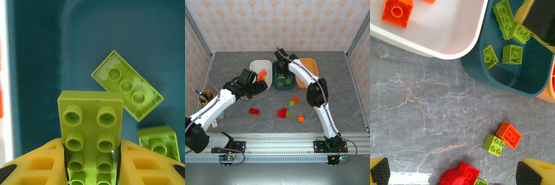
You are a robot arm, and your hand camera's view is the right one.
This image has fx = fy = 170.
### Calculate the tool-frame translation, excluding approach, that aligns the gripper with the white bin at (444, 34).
Left: 1.3 centimetres, up: 5.5 centimetres.

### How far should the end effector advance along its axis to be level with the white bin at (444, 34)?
Approx. 20.8 centimetres.

